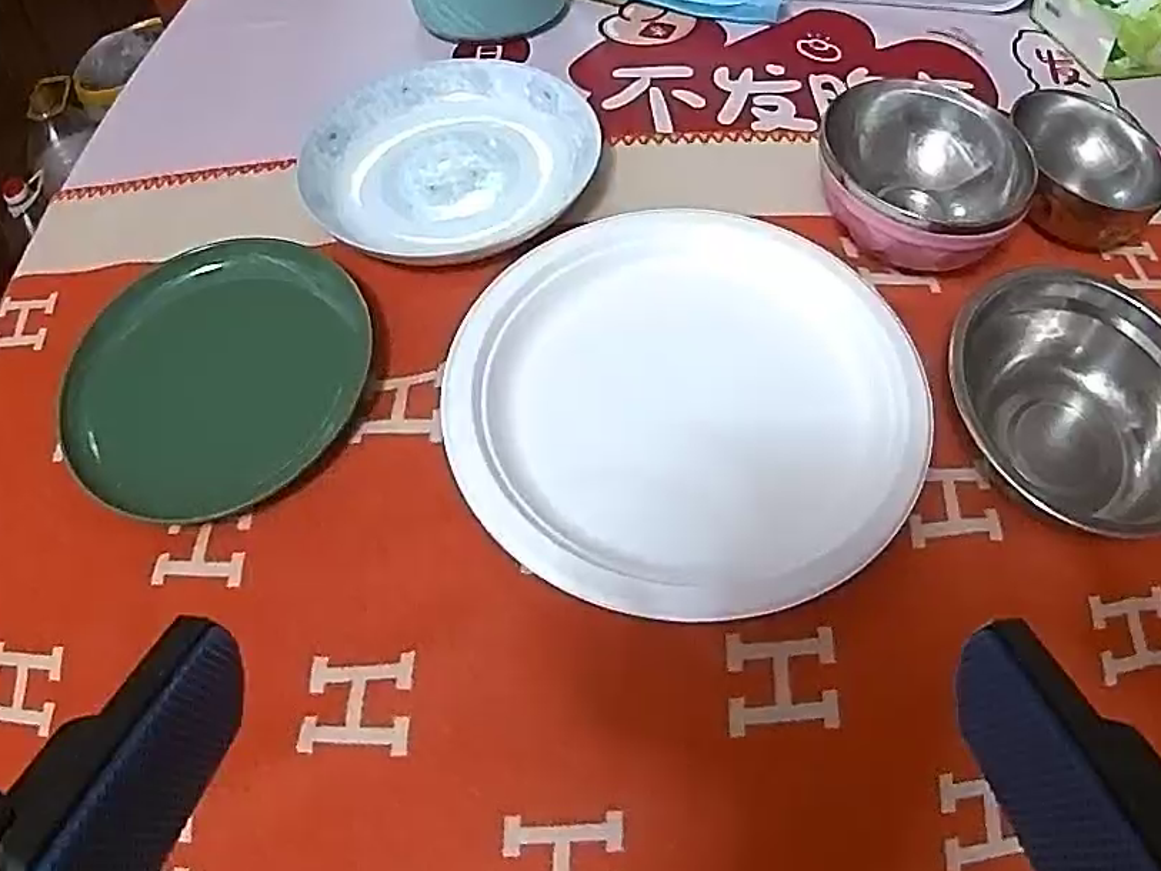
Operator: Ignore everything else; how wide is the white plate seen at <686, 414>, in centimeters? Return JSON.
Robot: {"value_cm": 22.6}
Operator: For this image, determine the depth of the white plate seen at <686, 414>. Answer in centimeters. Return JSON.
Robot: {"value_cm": 40.6}
